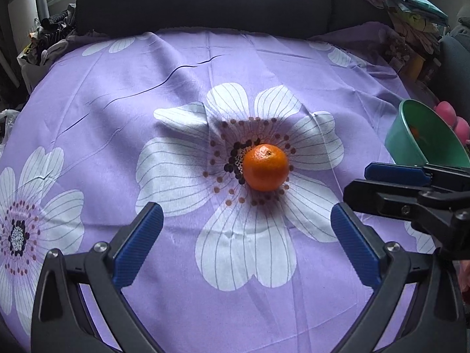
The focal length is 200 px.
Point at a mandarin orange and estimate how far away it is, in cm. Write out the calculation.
Location: (265, 168)
Opposite edges: (265, 143), (265, 192)
Size in the image = 192 - 143 = 49 px
True size ~ 4.5 cm
Distance = focal length * true size / size in the image = 200 * 4.5 / 49 = 18.4 cm
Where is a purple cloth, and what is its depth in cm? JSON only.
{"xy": [117, 90], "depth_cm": 24.3}
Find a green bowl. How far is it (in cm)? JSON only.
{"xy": [410, 132], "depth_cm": 18.8}
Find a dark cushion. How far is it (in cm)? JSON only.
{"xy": [203, 4], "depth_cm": 39.9}
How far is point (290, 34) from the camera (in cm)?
49.7
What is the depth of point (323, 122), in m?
0.234
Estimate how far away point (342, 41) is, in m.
0.509
